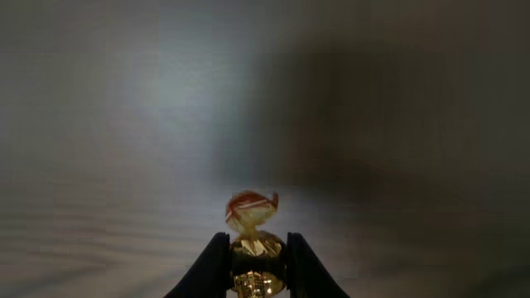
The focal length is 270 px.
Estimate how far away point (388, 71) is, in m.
0.140
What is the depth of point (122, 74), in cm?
14.5
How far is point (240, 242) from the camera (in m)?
0.087
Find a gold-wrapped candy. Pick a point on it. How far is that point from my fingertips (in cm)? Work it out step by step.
Where the fingertips would meet: pixel (264, 234), depth: about 9.9 cm
Gold-wrapped candy: pixel (257, 247), depth: about 8.7 cm
Forward = object depth - fingertip depth = 8.7 - 9.9 = -1.2 cm
Right of the fingertips: about -0.2 cm
Down from the fingertips: about 0.0 cm
Straight-line distance = sqrt(forward^2 + right^2 + down^2) = sqrt((-1.2)^2 + (-0.2)^2 + 0.0^2) = 1.2 cm
